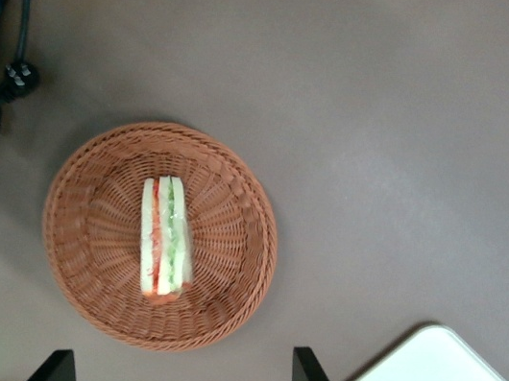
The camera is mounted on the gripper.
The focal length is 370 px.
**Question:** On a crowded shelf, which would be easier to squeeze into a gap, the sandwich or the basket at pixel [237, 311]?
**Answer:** the sandwich

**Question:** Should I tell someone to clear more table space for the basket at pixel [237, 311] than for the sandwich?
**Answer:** yes

